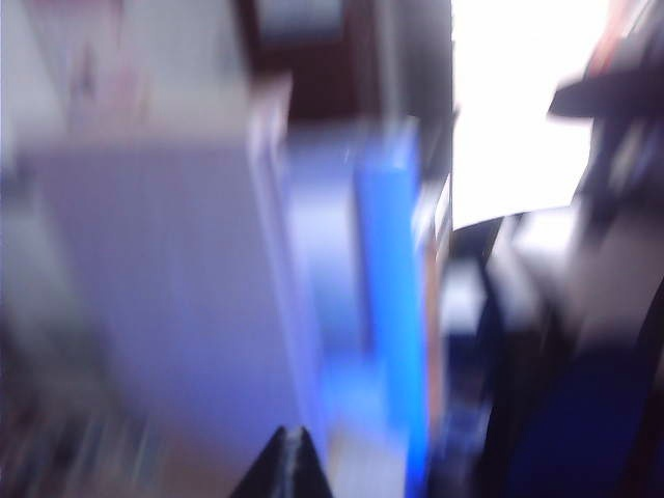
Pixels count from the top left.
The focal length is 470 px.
The surface at x=364, y=270 appears at a camera distance of 530 millimeters.
The surface at x=206, y=168 sits 376 millimeters from the camera.
The surface at x=283, y=418 is at a depth of 505 millimeters.
Looking through the camera, the surface at x=341, y=384 is about 622 millimeters away.
From the surface at x=206, y=168 to the surface at x=78, y=403 it is 563 millimeters.
When the surface at x=212, y=412 and the surface at x=78, y=403 are compared by distance to the camera, the closer is the surface at x=212, y=412.
A string stretched from the surface at x=212, y=412 to the surface at x=252, y=402 would measure 56 millimeters.
The image puts the surface at x=252, y=402 at a depth of 502 millimeters.
